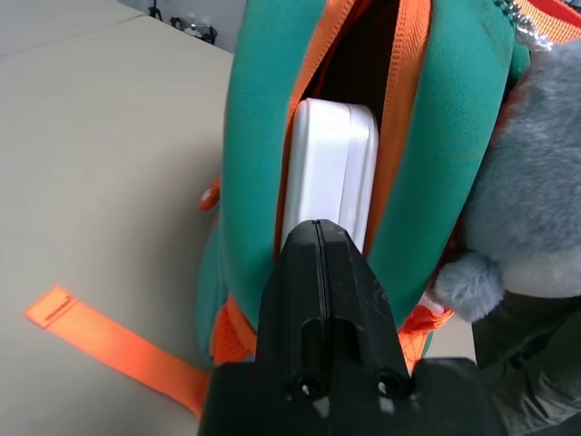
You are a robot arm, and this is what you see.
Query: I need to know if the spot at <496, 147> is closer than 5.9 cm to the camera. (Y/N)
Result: N.
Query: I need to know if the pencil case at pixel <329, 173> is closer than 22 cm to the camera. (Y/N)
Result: Y.
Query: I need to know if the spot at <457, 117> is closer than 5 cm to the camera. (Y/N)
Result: N.
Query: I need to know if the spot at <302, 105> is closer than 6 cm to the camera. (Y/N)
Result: N.
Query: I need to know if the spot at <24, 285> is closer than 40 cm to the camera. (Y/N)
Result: Y.
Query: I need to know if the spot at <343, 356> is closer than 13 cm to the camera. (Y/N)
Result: Y.
